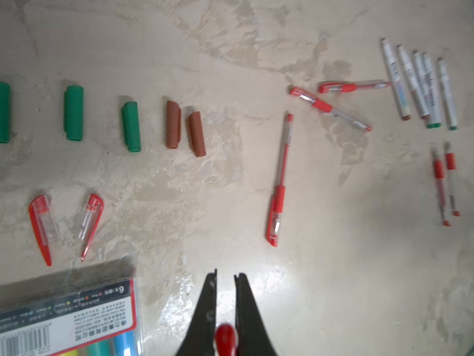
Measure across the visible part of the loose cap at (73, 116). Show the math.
Actual size ≈ 4.5 cm
Edge pixels: (73, 84), (73, 140)
Size in pixels = 140 - 84 = 56 px
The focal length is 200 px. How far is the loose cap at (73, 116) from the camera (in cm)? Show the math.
Distance from the camera = focal length · actual size / size in pixels = 200 · 4.5 / 56 = 16.1 cm
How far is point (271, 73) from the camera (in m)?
0.250
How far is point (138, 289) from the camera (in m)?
0.178
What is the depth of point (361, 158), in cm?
29.9
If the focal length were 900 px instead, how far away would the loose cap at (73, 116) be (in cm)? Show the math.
Distance from the camera = focal length · actual size / size in pixels = 900 · 4.5 / 56 = 72.3 cm
